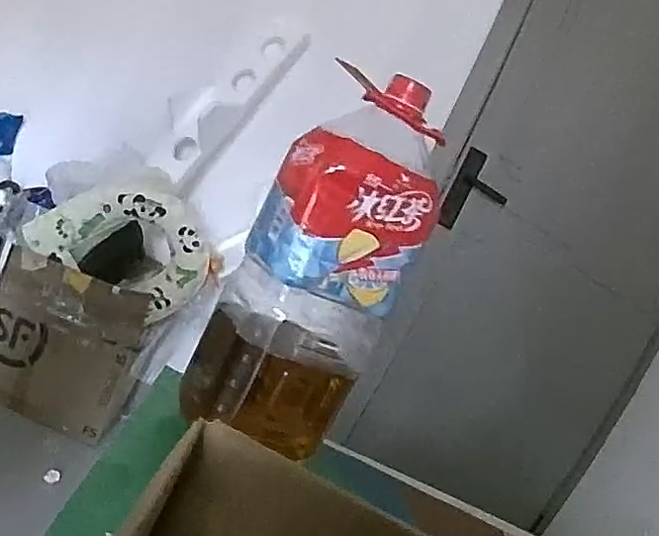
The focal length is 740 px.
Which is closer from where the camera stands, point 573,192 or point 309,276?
point 309,276

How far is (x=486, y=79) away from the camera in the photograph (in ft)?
6.363

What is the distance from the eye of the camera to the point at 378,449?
6.950 feet

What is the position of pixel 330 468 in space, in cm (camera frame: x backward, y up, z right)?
(-58.3, -16.1, 0.3)

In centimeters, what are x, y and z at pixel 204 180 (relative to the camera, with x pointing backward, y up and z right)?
(-195.4, 23.7, -32.9)

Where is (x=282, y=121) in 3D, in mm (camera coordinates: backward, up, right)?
(-1946, 393, -115)

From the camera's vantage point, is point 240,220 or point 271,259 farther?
point 240,220

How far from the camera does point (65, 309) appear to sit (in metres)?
1.680

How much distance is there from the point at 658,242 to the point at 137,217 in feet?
4.773

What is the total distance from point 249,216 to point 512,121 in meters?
0.768

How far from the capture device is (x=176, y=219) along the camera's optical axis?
1.638 meters

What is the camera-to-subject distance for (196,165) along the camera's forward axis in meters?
1.876

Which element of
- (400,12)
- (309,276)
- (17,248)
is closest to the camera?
(309,276)

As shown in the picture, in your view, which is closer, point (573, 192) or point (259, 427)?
point (259, 427)

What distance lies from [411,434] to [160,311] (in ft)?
2.758

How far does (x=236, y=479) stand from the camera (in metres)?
0.310

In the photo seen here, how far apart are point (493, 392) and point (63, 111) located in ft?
4.753

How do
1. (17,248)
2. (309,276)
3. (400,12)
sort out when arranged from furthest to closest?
(400,12) → (17,248) → (309,276)

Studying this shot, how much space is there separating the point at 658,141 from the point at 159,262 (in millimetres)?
1434

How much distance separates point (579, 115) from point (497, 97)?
24.3 centimetres

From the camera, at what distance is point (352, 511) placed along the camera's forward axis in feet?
1.018

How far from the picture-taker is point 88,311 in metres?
1.687

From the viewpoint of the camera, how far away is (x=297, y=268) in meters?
0.484
